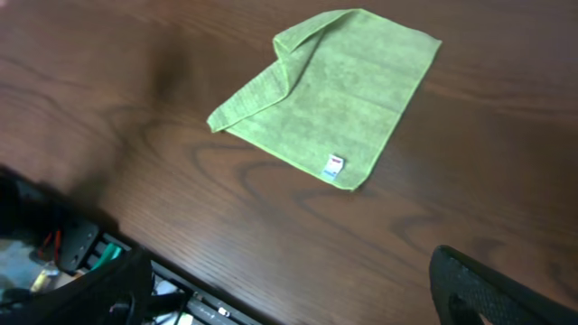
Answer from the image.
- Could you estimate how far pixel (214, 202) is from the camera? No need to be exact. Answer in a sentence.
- From the viewpoint of this photo, pixel (214, 202) is 44 cm away.
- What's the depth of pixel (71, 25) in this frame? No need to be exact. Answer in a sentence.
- From where the picture was taken, pixel (71, 25) is about 65 cm away.
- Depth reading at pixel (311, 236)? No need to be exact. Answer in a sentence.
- The distance between the lens and pixel (311, 236) is 40 cm.
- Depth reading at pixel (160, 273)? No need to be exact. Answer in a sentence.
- Pixel (160, 273) appears at a camera distance of 40 cm.
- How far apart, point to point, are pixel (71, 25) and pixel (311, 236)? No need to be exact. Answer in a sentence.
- Measured in 3D, the distance from pixel (71, 25) to pixel (311, 236) is 71 cm.
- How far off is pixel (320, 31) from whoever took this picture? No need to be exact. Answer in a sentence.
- Pixel (320, 31) has a depth from the camera of 51 cm.
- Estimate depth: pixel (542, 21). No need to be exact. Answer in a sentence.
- The distance from the camera to pixel (542, 21) is 45 cm.
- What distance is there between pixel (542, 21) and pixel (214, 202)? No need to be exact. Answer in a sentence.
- Going straight from pixel (542, 21) to pixel (214, 202) covers 58 cm.
